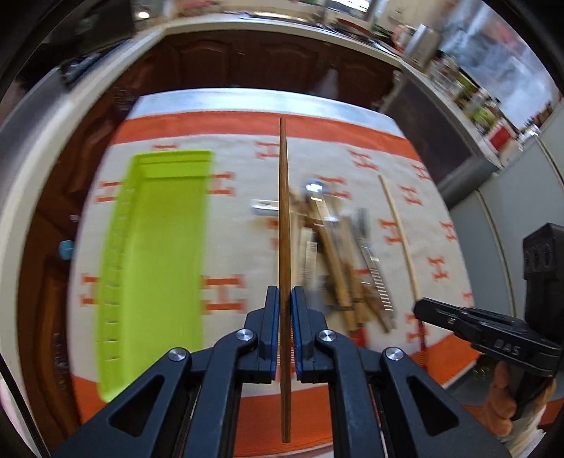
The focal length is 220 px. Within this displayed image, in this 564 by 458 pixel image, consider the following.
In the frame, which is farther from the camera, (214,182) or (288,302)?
(214,182)

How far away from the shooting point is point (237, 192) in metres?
0.28

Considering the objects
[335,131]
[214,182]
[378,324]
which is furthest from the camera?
[335,131]

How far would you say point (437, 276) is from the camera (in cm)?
29.7

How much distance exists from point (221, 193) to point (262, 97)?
0.938ft

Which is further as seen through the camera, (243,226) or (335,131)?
(335,131)

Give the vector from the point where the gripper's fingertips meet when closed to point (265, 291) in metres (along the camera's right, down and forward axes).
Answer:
(-0.017, 0.025, 0.109)

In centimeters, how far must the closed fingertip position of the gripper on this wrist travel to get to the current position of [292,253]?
13.1

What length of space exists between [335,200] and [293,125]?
0.18 m

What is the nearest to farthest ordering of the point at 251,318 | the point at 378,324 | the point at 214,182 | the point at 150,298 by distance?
the point at 251,318 < the point at 150,298 < the point at 378,324 < the point at 214,182

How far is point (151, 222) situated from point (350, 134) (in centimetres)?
39.7

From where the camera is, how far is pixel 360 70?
74.8 cm

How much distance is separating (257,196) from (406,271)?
0.812ft

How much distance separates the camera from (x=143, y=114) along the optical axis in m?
0.33

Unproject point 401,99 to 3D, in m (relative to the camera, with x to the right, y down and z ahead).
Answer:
(0.583, -0.676, 0.766)

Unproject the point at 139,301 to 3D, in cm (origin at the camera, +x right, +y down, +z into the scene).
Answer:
(-16.1, 7.1, 20.2)

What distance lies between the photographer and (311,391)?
19.9cm

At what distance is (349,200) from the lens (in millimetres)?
318

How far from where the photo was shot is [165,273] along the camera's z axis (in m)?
0.22

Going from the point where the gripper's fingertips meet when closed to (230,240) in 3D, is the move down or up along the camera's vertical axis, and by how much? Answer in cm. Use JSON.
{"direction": "up", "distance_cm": 3.3}

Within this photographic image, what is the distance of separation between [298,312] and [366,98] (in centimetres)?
120.3

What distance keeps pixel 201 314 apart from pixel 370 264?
224 mm

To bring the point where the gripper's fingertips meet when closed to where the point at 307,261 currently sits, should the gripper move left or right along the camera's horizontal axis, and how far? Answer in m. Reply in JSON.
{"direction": "right", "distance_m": 0.032}

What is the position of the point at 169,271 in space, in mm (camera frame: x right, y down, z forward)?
(-128, 37, 224)

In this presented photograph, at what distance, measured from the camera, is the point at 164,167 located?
0.26 metres

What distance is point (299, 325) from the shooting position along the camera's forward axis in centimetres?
8.6
